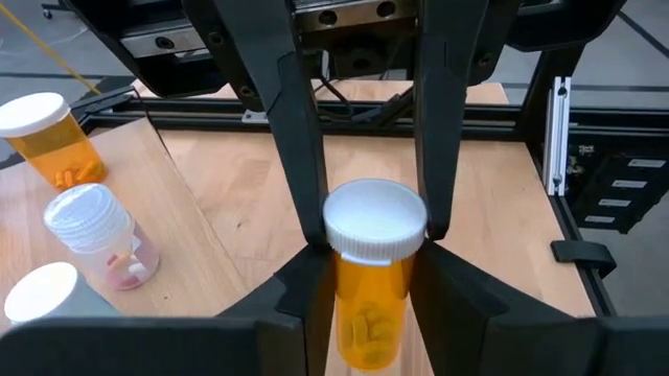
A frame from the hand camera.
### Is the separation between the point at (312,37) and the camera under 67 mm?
no

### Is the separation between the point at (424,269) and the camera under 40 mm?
no

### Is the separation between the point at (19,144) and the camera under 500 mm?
yes

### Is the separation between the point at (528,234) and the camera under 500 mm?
yes

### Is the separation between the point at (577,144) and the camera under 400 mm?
no

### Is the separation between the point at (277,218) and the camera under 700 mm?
yes

